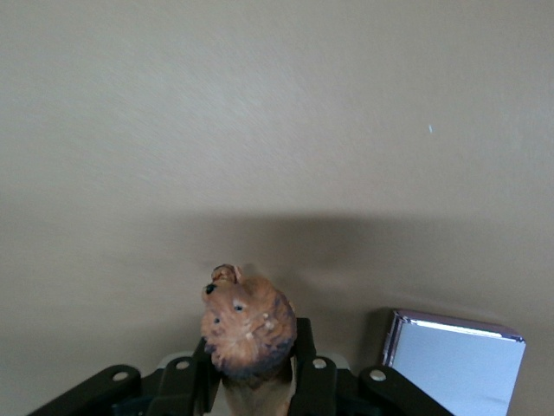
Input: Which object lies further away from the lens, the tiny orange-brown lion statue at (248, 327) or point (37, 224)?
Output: Point (37, 224).
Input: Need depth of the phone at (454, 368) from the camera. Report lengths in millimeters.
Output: 186 mm.
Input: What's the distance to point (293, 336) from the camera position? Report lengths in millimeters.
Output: 125 mm.
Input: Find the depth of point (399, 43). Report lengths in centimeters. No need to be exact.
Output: 18 cm.
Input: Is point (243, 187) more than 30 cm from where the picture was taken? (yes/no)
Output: No.
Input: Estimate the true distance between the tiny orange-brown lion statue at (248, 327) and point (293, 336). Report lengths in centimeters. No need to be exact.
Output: 2 cm.
